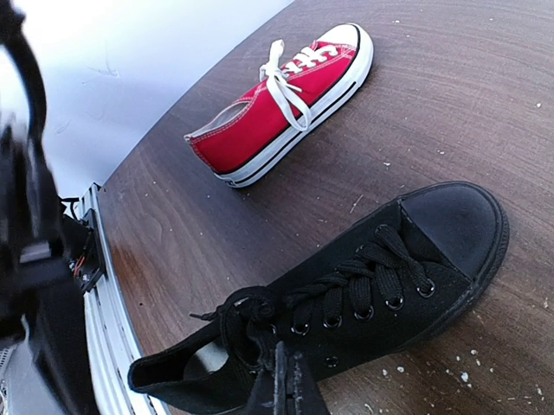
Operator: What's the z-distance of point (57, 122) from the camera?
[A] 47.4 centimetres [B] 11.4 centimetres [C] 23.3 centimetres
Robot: A
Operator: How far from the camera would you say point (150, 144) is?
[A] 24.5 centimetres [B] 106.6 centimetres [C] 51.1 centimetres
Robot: C
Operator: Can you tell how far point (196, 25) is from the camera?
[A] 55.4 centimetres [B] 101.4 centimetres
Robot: A
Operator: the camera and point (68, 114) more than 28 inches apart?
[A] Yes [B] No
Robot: B
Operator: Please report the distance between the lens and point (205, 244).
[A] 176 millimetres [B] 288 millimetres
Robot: B
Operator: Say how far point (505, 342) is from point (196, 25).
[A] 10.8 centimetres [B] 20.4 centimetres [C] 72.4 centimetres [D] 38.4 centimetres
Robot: C
